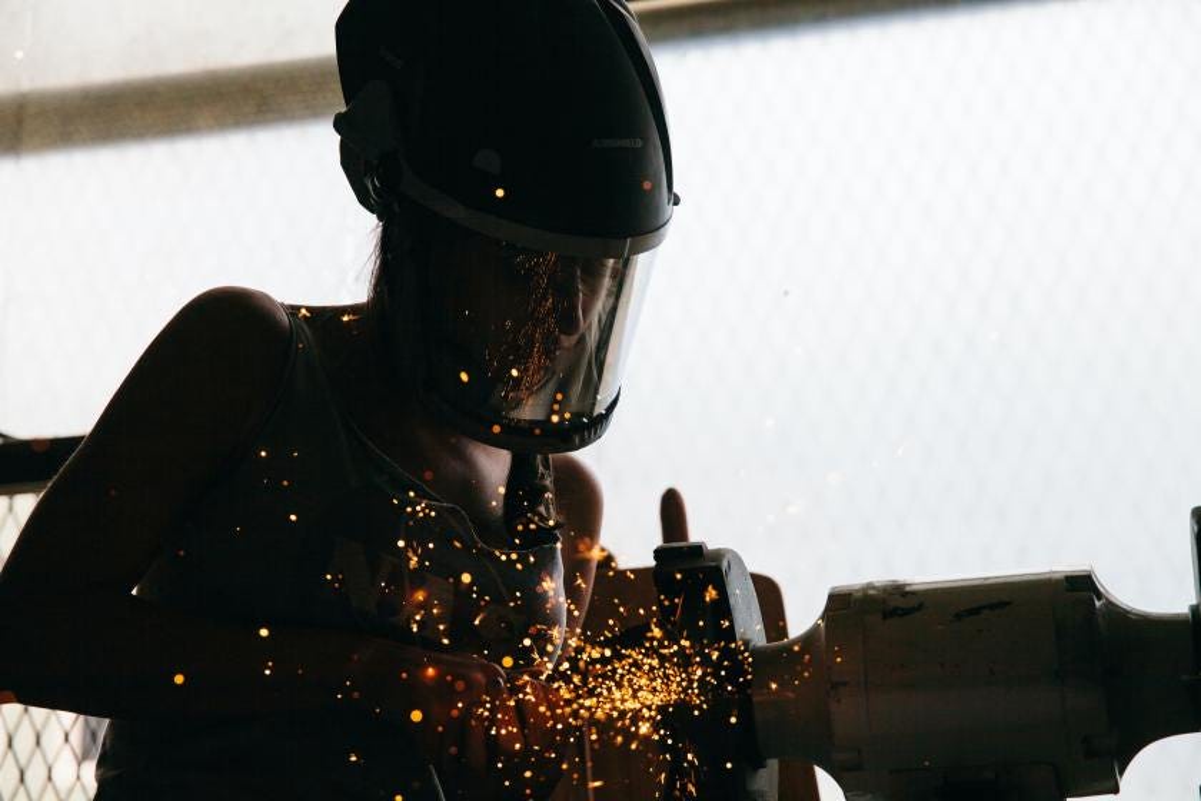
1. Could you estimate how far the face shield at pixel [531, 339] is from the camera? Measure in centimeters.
I'd say 153.0cm.
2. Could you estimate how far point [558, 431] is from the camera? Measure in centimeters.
I'd say 157.8cm.
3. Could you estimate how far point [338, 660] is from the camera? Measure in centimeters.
I'd say 142.9cm.
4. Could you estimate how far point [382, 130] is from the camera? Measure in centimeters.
I'd say 151.1cm.
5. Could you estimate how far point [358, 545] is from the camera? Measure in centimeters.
I'd say 151.4cm.
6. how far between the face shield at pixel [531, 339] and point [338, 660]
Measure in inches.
Best guess: 12.4in.
